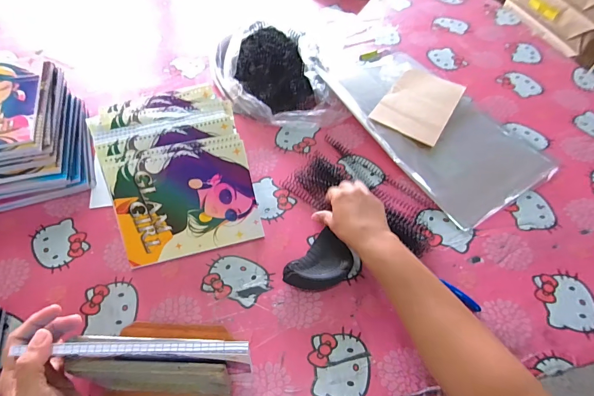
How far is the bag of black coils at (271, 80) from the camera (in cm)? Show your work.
Edge pixels: (258, 20), (319, 127)
Physical span: about 23.8 cm
Apparent span = sqrt((319 - 258)^2 + (127 - 20)^2) = 123 px
Focal length: about 340 px
Distance from the camera = focal length * physical span / apparent span = 340 * 23.8 / 123 = 65.8 cm
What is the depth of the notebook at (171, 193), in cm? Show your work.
Edge pixels: (115, 215), (251, 182)
Physical span: about 20.4 cm
Apparent span = sqrt((251 - 115)^2 + (215 - 182)^2) = 140 px
Distance from the camera = focal length * physical span / apparent span = 340 * 20.4 / 140 = 49.5 cm
